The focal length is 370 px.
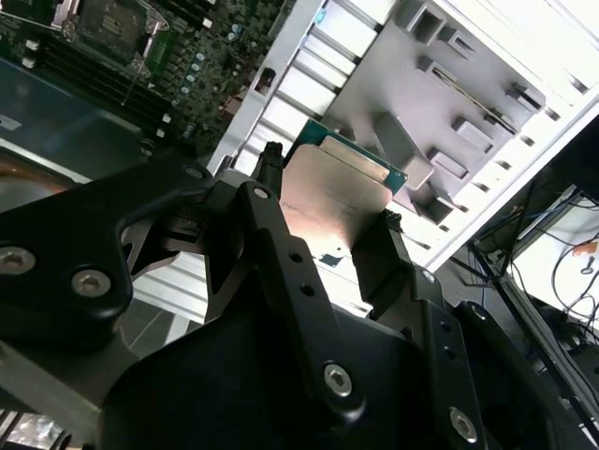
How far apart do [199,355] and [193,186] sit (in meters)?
0.050

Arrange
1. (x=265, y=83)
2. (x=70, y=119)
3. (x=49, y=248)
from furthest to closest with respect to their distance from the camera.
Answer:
1. (x=70, y=119)
2. (x=265, y=83)
3. (x=49, y=248)

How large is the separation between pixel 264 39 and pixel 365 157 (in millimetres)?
304

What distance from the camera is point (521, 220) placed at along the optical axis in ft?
4.388

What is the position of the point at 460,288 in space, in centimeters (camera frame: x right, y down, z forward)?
(79.0, 31.6, 180.3)

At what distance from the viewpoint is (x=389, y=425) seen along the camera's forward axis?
6.7 cm

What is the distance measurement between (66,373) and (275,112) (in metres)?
0.430

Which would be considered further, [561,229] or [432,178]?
[561,229]

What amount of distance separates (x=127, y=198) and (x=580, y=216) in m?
1.708

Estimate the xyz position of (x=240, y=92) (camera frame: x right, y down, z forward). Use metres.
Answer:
(-0.062, -0.141, 0.401)

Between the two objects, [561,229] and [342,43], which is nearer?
[342,43]

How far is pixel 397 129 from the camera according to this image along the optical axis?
0.410 metres

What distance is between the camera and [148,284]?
2.023 ft

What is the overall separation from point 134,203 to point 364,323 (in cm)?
6.0

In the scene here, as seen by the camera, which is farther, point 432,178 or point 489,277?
point 489,277

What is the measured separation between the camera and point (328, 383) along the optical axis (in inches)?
2.41

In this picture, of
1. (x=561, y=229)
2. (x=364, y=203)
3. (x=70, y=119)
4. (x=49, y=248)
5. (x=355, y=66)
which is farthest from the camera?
(x=561, y=229)

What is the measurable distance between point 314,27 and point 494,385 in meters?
0.404

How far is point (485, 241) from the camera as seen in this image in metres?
1.485

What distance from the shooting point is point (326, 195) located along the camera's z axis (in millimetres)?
141

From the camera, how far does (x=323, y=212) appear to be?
14.4 cm

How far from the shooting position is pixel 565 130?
1.557 feet

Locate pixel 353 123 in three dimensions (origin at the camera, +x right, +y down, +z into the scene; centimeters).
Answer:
(6.8, -12.3, 45.9)
